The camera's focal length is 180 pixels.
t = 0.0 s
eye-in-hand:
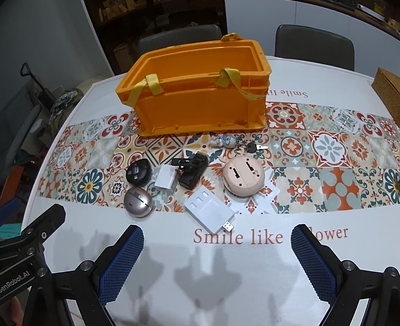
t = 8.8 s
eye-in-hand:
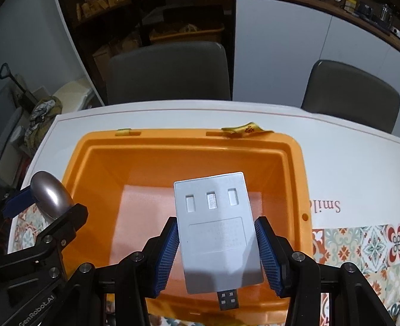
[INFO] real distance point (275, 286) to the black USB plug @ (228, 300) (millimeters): 39
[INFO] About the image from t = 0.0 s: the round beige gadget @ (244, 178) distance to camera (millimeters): 288
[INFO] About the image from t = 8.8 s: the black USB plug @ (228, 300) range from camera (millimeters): 86
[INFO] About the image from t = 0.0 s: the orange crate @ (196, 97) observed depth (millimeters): 323
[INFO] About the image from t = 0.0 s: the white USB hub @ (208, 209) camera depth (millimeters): 287
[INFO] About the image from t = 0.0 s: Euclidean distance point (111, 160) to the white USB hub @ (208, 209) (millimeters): 276
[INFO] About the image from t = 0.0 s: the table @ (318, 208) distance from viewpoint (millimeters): 265
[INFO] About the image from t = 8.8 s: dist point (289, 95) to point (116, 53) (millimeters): 1002
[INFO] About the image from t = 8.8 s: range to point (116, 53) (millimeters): 865
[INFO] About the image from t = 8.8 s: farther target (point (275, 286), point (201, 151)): point (201, 151)
